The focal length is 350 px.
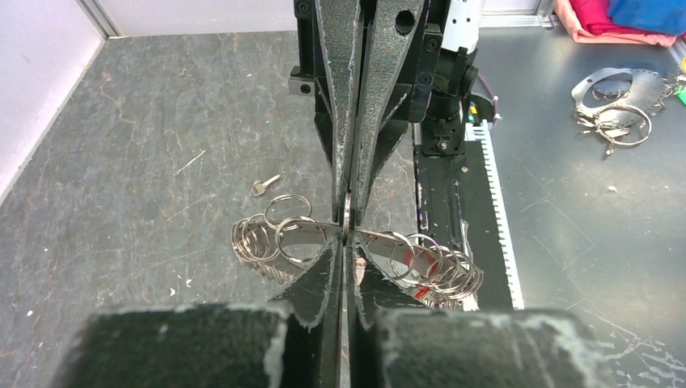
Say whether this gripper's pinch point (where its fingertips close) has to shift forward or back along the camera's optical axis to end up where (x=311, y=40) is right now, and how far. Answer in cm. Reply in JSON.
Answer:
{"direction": "forward", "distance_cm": 2.8}

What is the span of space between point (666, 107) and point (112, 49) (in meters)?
1.14

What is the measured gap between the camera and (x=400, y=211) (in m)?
0.54

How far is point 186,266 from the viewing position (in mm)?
512

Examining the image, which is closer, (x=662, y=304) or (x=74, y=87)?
(x=662, y=304)

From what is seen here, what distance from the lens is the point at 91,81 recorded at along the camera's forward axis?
74.6cm

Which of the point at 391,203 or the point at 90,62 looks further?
the point at 90,62

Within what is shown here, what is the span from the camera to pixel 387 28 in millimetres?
136

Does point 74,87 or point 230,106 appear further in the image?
point 74,87

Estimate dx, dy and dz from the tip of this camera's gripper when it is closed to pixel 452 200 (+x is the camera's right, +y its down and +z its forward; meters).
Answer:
(0.162, -0.010, 0.390)

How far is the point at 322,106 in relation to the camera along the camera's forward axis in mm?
186

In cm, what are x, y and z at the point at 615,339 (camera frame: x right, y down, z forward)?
(32.7, 17.7, 42.4)

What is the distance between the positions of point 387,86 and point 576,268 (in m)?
0.47

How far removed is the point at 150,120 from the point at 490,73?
669 mm

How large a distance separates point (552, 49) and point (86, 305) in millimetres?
932

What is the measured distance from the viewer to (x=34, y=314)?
0.49 metres

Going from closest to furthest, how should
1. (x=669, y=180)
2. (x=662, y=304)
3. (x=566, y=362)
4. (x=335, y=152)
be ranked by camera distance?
(x=566, y=362), (x=335, y=152), (x=662, y=304), (x=669, y=180)

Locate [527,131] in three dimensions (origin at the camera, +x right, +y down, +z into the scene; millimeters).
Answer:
(310, -110, 601)

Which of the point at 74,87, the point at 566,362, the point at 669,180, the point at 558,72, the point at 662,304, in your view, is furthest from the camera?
the point at 74,87

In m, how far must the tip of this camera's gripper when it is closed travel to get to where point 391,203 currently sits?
0.40

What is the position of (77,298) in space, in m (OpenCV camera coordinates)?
(-0.390, 0.149, 0.497)

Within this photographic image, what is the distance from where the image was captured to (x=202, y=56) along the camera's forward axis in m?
0.77

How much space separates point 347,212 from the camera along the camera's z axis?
139mm

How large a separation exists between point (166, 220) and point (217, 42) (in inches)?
17.82

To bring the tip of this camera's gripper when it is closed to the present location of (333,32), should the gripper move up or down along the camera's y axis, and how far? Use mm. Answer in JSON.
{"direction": "up", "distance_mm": 83}

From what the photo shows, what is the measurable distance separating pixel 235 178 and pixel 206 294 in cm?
19.6

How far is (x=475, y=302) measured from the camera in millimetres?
457
